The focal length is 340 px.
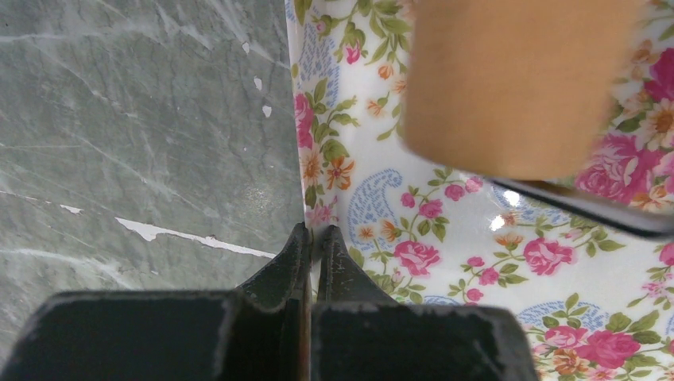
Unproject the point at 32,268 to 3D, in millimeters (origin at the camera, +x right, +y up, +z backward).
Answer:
(-171, -43, -191)

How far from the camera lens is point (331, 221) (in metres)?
0.150

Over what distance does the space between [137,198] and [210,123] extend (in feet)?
0.186

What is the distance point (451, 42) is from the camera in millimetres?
108

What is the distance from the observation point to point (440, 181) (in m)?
0.137

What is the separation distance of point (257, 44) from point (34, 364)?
11.9cm

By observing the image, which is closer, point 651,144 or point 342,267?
point 342,267

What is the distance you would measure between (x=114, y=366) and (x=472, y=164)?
111mm

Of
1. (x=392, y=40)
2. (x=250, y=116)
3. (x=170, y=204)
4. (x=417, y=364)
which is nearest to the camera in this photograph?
(x=417, y=364)

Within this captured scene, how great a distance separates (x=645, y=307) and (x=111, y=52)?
0.248m

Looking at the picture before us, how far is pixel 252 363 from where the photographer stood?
43 mm

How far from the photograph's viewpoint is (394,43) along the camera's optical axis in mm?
118

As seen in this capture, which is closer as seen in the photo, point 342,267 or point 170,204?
point 342,267

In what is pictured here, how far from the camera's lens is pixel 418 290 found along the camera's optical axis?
161 millimetres

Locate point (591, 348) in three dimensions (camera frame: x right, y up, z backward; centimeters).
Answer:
(12.2, -7.5, -16.2)

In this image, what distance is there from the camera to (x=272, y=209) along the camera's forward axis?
155 mm

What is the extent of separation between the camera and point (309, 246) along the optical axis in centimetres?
11.3

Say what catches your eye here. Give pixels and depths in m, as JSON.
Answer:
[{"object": "floral mat", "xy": [413, 238], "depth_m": 0.150}]
